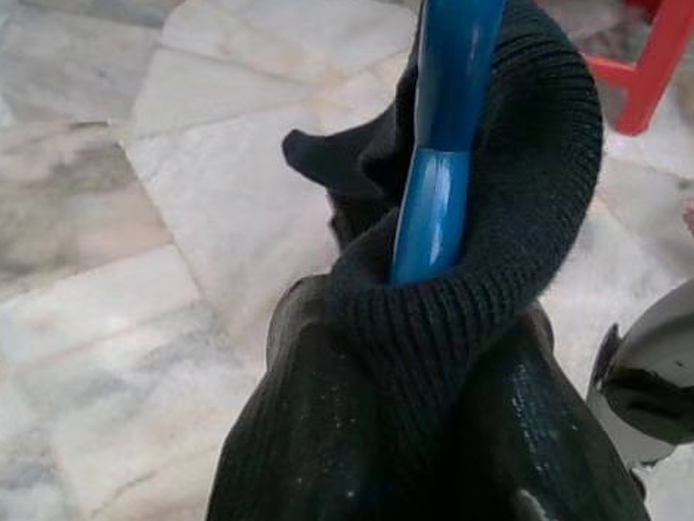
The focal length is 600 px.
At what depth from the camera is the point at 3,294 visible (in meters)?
0.93

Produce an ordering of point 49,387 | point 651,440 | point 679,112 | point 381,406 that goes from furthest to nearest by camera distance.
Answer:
point 679,112
point 49,387
point 651,440
point 381,406

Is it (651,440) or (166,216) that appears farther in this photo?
(166,216)

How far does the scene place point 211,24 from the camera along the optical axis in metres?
1.18

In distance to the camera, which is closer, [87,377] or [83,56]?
[87,377]

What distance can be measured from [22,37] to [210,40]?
14.85 inches

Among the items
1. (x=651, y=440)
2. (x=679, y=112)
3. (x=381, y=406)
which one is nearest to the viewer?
(x=381, y=406)

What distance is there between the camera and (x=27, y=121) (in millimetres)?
1085

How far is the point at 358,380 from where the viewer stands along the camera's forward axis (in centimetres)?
6.4

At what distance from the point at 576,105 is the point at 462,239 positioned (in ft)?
0.08

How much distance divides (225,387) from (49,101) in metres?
0.66

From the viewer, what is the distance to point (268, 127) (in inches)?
41.58

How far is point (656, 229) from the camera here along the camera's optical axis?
97.5 cm

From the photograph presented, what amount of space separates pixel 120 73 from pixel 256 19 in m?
0.28

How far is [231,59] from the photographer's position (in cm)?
113.5

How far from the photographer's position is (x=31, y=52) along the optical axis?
1163mm

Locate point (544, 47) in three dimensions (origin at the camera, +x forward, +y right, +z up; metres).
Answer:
(0.078, 0.026, 0.028)

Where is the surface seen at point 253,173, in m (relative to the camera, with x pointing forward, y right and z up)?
(1.013, -0.157, 0.148)

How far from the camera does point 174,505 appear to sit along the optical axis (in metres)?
0.78

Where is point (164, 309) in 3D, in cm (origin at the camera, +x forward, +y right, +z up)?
(90.7, -27.5, -7.4)

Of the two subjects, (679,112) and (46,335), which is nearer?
(46,335)

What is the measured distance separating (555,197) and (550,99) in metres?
0.01

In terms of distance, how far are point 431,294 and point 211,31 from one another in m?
1.23
